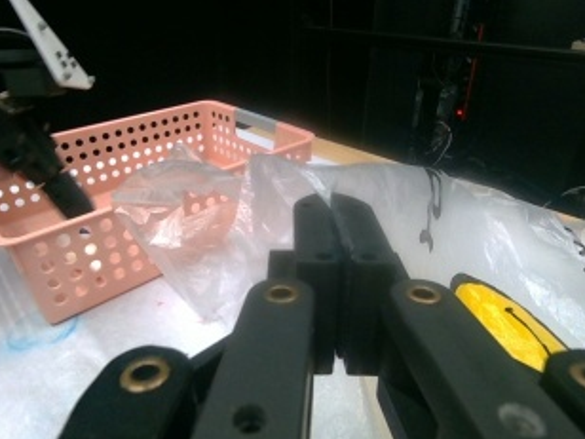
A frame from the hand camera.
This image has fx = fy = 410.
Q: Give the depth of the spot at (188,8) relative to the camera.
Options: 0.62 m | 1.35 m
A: 1.35 m
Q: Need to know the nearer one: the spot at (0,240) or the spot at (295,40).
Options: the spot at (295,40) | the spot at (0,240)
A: the spot at (0,240)
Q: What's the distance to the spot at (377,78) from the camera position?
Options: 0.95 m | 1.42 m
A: 1.42 m
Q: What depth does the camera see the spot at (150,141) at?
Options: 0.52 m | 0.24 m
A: 0.52 m
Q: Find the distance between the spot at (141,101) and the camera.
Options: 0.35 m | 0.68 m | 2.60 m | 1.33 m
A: 1.33 m
